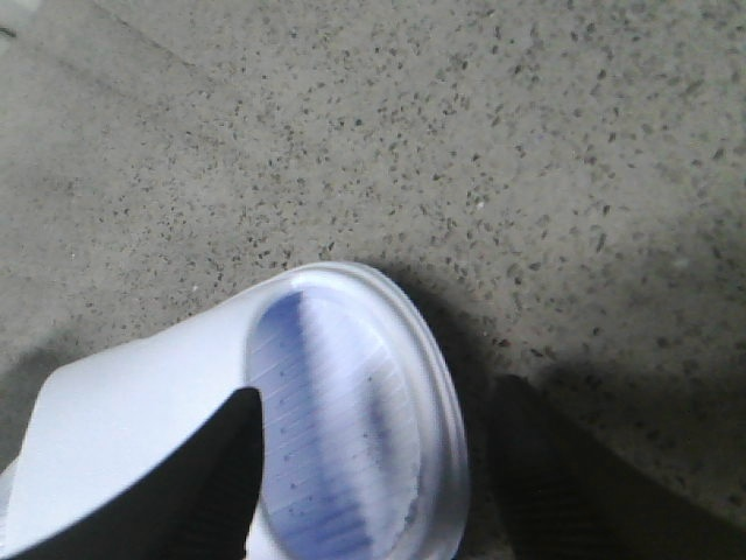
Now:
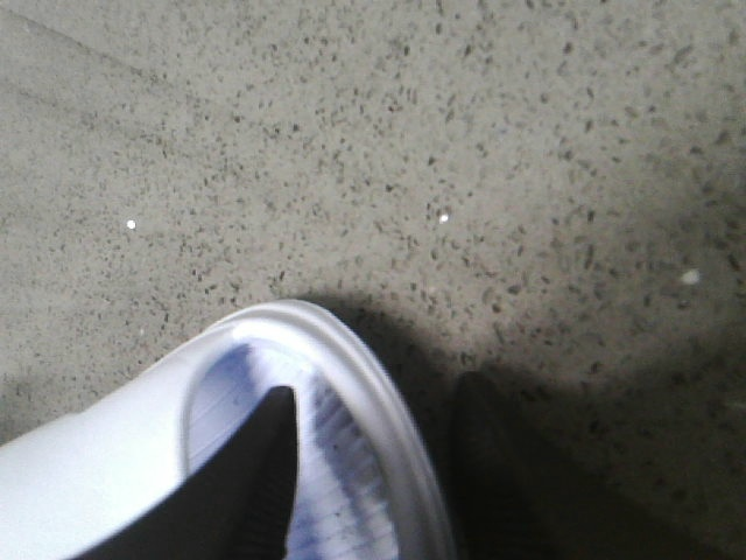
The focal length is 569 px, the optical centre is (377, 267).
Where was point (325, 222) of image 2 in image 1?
[376, 202]
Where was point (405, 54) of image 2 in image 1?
[463, 68]
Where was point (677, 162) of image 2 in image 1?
[681, 171]
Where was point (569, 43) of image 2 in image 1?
[603, 70]
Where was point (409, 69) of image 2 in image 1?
[465, 80]
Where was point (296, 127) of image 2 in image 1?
[359, 122]
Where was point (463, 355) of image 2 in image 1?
[485, 318]
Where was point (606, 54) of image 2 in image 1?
[633, 81]
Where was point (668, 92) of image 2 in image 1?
[679, 115]
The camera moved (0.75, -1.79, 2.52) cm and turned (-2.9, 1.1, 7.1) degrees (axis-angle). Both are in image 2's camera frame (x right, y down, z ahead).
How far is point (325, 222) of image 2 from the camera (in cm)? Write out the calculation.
In image 1: (376, 202)
Lens distortion: small
Corrected for the turn = (376, 202) rotated by (2.9, -1.1, -7.1) degrees = (355, 174)
Parallax in y = 174 - 222 = -48 px
Pixels from centre = 174 - 267 = -93 px
Depth = (focal length * move down - pixels from centre * move ahead) / parallax = (569 * (-1.79) - (-93) * 2.52) / (-48) = (-1018.51 - (-234.36)) / (-48) = -784.15 / (-48) = 16.3 cm
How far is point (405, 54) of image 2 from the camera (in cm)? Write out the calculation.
In image 1: (463, 68)
Lens distortion: small
Corrected for the turn = (463, 68) rotated by (2.9, -1.1, -7.1) degrees = (426, 27)
Parallax in y = 27 - 54 = -27 px
Pixels from centre = 27 - 267 = -240 px
Depth = (focal length * move down - pixels from centre * move ahead) / parallax = (569 * (-1.79) - (-240) * 2.52) / (-27) = (-1018.51 - (-604.8)) / (-27) = -413.71 / (-27) = 15.3 cm
